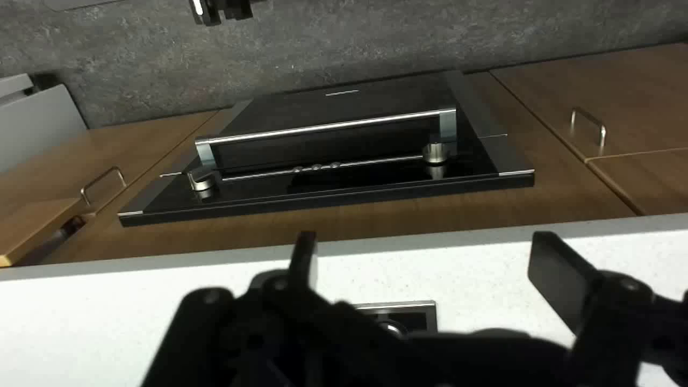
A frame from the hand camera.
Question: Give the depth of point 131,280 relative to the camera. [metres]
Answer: Maybe 0.465 metres.

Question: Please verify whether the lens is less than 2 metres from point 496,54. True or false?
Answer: True.

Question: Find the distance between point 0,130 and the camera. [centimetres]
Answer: 109.0 centimetres from the camera.

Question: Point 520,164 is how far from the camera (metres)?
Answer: That's 0.527 metres.

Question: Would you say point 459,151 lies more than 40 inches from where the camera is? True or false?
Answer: False.

